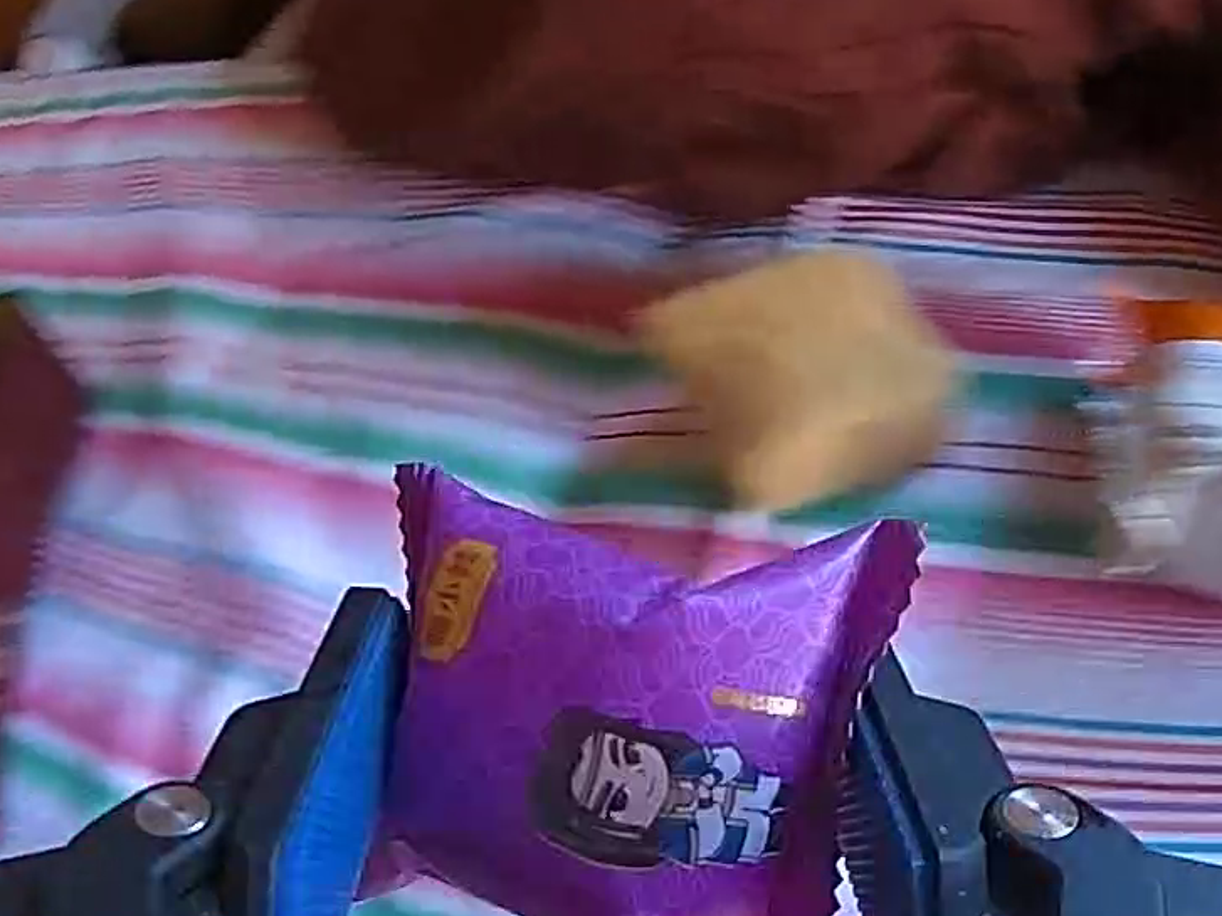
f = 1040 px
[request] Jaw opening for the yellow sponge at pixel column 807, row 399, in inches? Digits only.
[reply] 3
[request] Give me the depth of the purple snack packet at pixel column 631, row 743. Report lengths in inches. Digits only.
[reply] 4
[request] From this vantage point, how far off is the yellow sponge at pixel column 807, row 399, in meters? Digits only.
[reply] 0.26
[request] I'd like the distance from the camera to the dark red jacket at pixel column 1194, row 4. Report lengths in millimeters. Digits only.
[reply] 271
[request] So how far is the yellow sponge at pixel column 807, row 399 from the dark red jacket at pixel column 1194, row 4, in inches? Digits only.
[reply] 7
